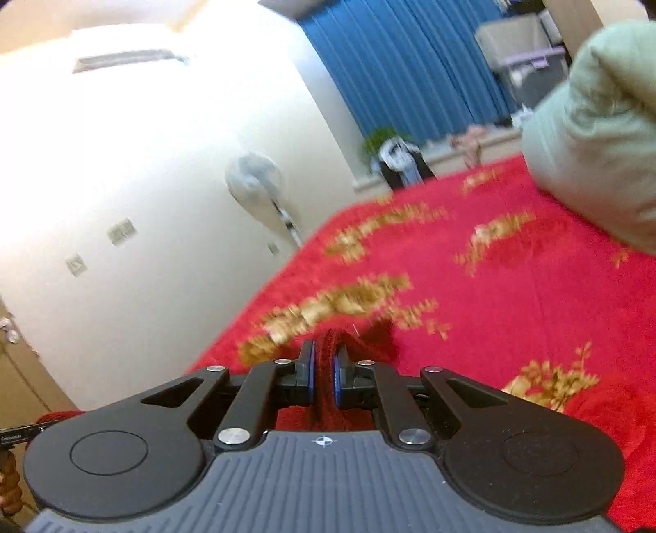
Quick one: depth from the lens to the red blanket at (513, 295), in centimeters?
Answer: approx. 52.7 cm
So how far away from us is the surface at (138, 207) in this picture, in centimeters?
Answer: approx. 161.7 cm
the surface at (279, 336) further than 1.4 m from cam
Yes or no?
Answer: no
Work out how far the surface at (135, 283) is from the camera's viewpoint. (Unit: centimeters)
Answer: approx. 153.3 cm
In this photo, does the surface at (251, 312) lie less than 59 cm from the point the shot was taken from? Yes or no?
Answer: no
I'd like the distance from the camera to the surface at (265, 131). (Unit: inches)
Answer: approx. 89.9 in
